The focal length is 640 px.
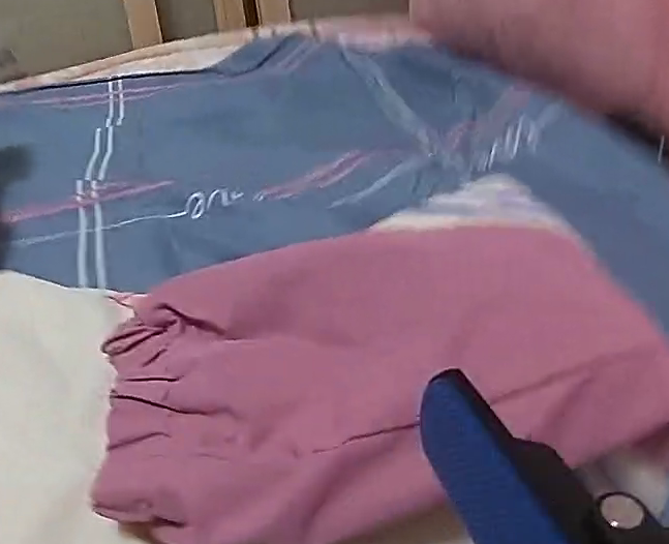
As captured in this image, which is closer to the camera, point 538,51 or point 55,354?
point 55,354

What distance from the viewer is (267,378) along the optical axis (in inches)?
8.34

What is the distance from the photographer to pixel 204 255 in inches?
16.62

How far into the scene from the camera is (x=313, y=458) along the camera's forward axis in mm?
183

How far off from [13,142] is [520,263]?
24.17 inches

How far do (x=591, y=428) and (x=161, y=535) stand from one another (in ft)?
0.444

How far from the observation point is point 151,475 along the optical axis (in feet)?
0.642

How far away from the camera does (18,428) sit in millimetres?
258

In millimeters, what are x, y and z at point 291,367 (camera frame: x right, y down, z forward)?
(-14, 32, 214)

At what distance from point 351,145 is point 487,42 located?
249 mm

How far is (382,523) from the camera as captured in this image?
177mm

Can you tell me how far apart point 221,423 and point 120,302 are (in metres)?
0.180

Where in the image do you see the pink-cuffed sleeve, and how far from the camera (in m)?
(363,392), 0.196 m

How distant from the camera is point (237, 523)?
0.185 meters

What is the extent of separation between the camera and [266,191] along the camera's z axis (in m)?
0.500

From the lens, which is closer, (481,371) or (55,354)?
(481,371)

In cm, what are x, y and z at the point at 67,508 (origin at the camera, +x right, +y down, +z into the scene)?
(-9.7, 9.5, 22.0)

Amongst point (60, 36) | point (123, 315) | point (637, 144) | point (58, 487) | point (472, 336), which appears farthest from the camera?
point (60, 36)
